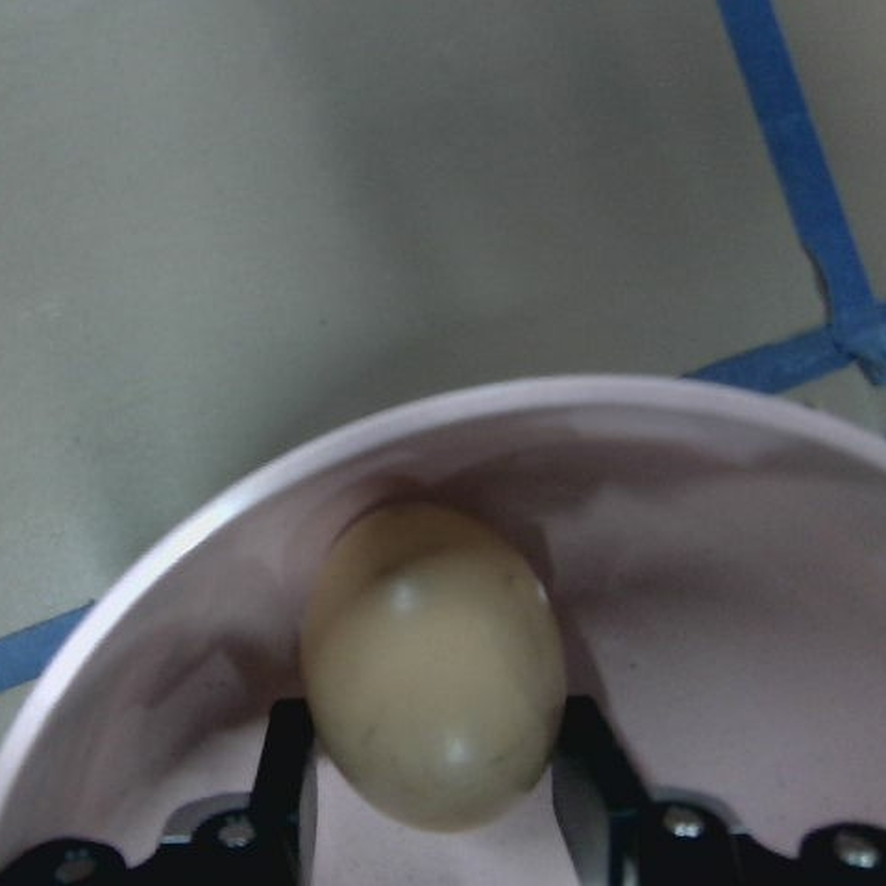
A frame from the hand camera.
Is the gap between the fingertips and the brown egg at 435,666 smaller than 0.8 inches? No.
